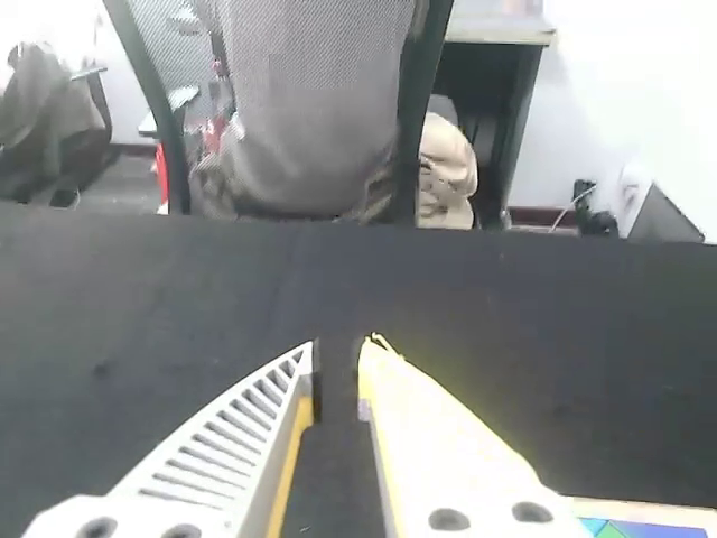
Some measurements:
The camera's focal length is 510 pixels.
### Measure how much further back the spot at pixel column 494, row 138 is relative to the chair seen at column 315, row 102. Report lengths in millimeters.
780 millimetres

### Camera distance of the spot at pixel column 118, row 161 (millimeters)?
1640 millimetres

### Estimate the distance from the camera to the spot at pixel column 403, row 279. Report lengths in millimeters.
441 millimetres

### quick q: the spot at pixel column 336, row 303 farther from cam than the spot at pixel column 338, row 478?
Yes

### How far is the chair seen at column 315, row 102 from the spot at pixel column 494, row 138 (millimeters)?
921 millimetres

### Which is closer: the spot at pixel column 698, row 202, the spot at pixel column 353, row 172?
The spot at pixel column 353, row 172

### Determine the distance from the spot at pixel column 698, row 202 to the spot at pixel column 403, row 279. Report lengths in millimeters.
864 millimetres

